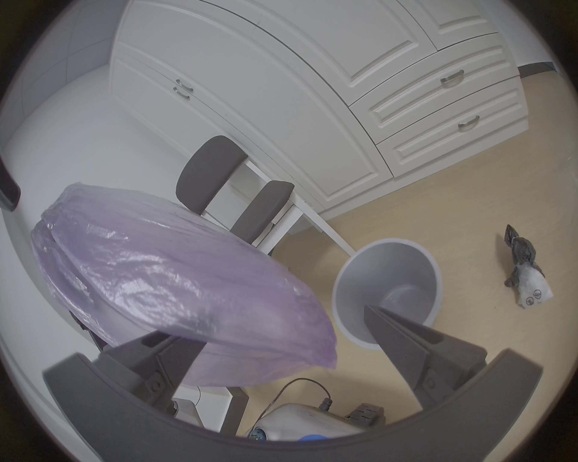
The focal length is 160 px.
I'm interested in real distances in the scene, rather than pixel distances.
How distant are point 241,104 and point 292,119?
22.7 cm

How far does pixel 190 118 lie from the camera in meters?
0.595

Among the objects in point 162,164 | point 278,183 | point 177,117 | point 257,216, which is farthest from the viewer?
point 162,164

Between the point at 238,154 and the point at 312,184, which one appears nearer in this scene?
the point at 238,154

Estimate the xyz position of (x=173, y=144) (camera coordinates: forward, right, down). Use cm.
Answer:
(73.7, -70.4, -53.1)

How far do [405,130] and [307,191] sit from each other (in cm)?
52.9

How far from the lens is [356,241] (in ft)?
2.270

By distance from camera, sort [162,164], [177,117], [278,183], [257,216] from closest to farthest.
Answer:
1. [257,216]
2. [278,183]
3. [177,117]
4. [162,164]

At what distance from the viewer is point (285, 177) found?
2.538ft

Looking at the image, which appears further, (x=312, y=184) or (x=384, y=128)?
(x=312, y=184)

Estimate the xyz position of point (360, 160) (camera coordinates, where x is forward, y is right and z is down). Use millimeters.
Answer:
(596, 302, -302)

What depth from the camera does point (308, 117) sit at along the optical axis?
0.514m

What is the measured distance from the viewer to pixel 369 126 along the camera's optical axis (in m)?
0.471

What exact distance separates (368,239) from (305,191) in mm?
401

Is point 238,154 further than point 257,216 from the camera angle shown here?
Yes

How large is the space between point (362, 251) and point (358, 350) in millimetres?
338

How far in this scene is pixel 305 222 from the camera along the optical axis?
106.0 centimetres

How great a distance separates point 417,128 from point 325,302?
0.782 metres

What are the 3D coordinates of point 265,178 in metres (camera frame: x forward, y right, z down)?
(0.730, -0.112, -0.258)

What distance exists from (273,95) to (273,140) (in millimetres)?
191

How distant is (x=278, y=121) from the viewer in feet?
1.813

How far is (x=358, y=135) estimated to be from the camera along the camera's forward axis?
516mm

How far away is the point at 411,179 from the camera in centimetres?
58.4
